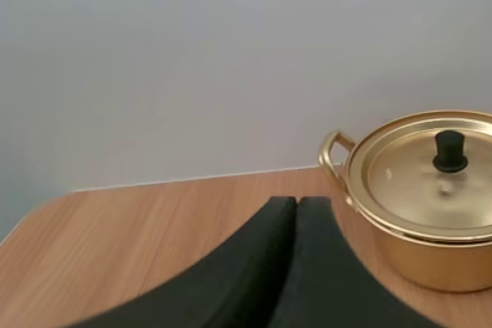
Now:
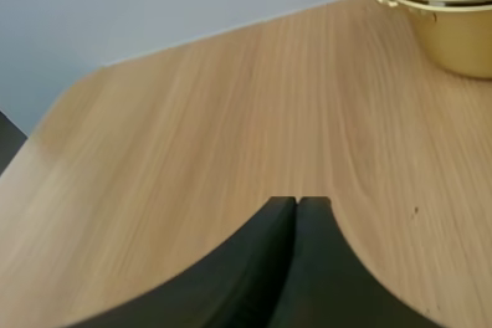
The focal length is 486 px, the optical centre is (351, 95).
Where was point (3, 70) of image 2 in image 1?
out of view
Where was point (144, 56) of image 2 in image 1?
[118, 188]
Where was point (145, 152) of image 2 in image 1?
[107, 303]
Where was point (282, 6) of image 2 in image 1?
[258, 165]
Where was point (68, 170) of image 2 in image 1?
[24, 310]
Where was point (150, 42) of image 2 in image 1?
[128, 176]
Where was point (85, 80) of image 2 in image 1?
[54, 201]
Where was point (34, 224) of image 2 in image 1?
out of view
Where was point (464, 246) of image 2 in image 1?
out of view
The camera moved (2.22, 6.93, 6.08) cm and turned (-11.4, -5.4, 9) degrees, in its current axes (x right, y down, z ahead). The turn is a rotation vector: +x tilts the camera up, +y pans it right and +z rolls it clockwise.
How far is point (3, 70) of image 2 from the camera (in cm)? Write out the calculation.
Same point in image 1: out of view, so can't triangulate
Depth ~ 51.4 cm
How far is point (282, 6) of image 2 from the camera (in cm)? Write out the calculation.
Same point in image 1: (258, 165)
Lens distortion: small
Without the rotation = (258, 165) rotated by (11.4, 5.4, -9) degrees = (310, 78)
Parallax in y = 78 - 6 = 72 px
Pixels from centre = 78 - 95 = -17 px
Depth = (focal length * move down - pixels from centre * move ahead) / parallax = (486 * 6.93 - (-17) * 6.08) / 72 = (3367.98 - (-103.36)) / 72 = 3471.34 / 72 = 48.2 cm
